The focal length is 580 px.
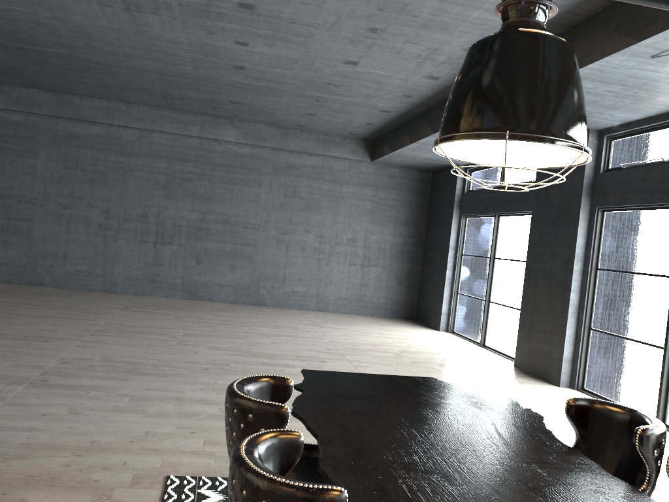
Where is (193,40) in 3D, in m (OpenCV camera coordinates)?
(-1.99, -2.88, 8.15)

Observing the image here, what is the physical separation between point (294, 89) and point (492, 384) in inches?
232

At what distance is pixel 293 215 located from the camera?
14.1m

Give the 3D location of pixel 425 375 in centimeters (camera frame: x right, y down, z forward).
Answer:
(130, 186, 826)

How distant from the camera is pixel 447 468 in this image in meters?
2.23

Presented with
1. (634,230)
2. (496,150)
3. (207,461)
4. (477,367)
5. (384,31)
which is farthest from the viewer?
(477,367)

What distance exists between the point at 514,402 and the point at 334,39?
18.1 ft

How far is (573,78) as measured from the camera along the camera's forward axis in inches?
84.9

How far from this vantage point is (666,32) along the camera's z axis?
4.89 m

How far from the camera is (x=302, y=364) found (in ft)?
26.4

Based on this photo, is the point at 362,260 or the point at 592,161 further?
the point at 362,260

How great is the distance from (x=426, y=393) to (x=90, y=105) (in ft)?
39.4

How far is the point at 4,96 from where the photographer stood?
1264 cm

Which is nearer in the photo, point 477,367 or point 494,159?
point 494,159

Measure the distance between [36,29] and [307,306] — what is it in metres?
8.26

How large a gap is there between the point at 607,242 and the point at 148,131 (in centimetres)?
1001

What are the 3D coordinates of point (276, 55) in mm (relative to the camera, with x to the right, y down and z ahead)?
(-847, -2751, 8395)

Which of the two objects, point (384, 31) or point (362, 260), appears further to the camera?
point (362, 260)

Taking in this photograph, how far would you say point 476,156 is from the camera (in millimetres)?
2636

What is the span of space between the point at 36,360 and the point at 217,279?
23.6 ft

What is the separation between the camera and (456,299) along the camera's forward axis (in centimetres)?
1309

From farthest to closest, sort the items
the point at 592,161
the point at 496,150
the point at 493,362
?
the point at 493,362 → the point at 592,161 → the point at 496,150

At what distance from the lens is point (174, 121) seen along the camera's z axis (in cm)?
1334
